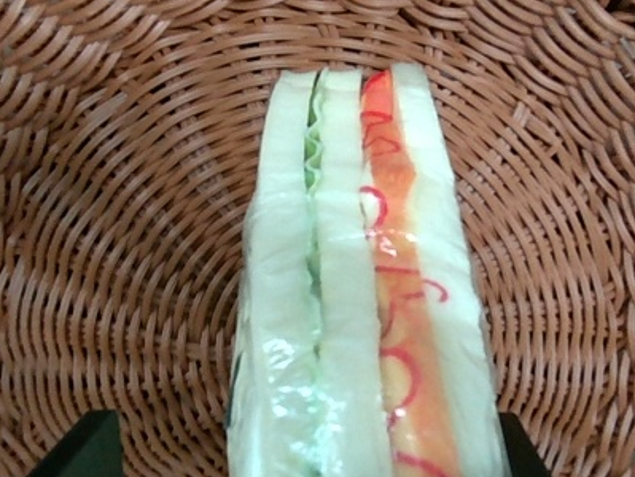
> Is the sandwich seen at 366,358 in front of pixel 155,236, as seen from the camera? Reply YES or NO.
YES.
> I want to know how far pixel 155,236 is from the sandwich seen at 366,358. Use m.
0.107
> Pixel 159,344 nearer to the lens than pixel 284,242? Reply YES or NO.
NO.
> Farther one, pixel 616,471 or pixel 395,124?
pixel 616,471
> Hey, which is nearer the camera, pixel 541,239 or pixel 344,112?
pixel 344,112
> Kindly provide the distance between pixel 616,471 and pixel 159,344. Use m.
0.167
> Tell me how far it is between pixel 284,242 and pixel 344,112. Use m.
0.049
